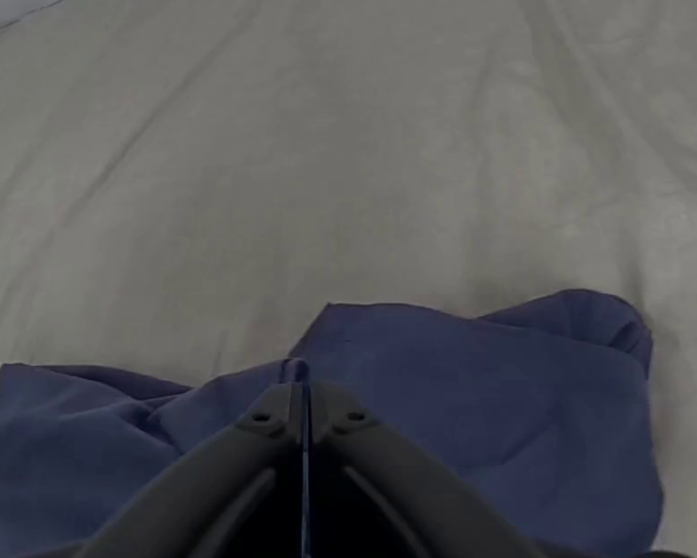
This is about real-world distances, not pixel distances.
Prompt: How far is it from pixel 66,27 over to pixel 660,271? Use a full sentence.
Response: The straight-line distance between pixel 66,27 and pixel 660,271 is 99.7 centimetres.

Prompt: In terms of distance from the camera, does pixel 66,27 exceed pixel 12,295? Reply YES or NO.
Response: YES

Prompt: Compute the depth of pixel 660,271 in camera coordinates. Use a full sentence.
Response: From where the picture was taken, pixel 660,271 is about 24.6 centimetres away.

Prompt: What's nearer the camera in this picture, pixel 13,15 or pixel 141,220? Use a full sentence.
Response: Of pixel 13,15 and pixel 141,220, the one in front from the camera's view is pixel 141,220.

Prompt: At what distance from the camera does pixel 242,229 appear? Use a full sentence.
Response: In this image, the depth of pixel 242,229 is roughly 34.6 centimetres.

